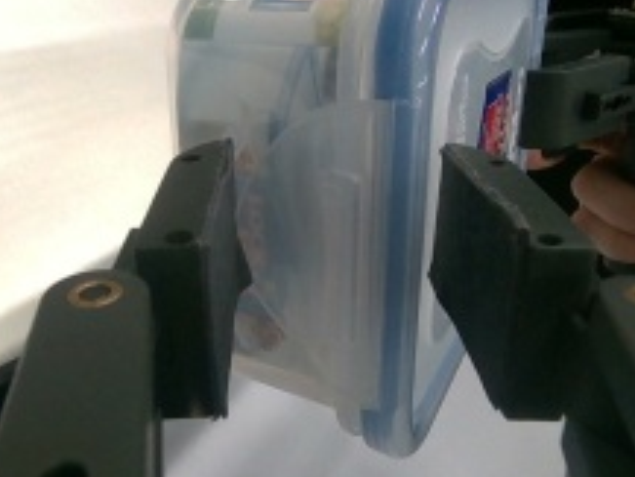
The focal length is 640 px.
Give a pixel on the container, and its distance along the optical axis in cm.
Answer:
364,124, 11 cm
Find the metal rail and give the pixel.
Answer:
Not in frame.
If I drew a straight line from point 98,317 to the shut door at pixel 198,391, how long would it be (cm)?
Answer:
Can't see any shut door.
